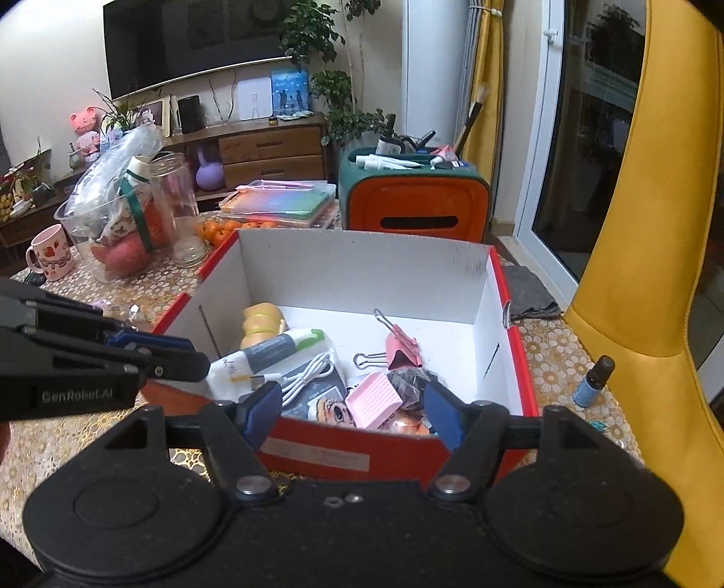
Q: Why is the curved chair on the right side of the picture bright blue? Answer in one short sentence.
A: The curved, chair-like object on the right is actually yellow, not blue.
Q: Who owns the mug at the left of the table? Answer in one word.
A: Unknown
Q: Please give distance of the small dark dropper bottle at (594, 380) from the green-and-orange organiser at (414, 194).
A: Around 0.289 m.
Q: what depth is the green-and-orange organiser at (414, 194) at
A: Around 0.383 m.
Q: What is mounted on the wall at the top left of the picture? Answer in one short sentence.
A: It is a large, dark flat-screen TV.
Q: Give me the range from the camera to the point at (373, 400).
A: Around 0.277 m.
